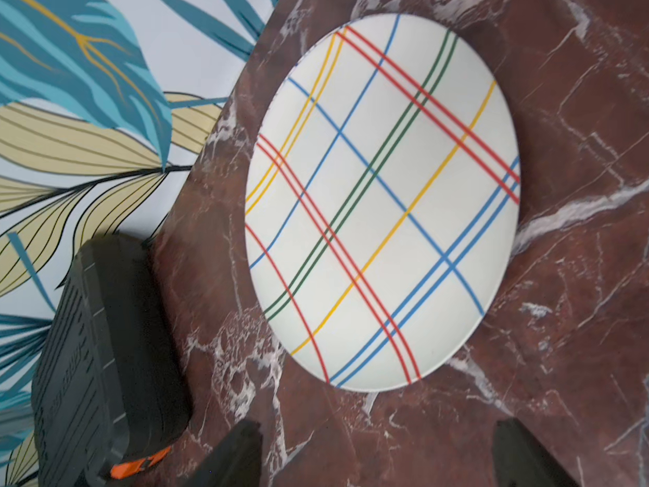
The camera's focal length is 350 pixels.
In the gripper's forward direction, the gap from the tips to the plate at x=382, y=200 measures 18.2 cm.
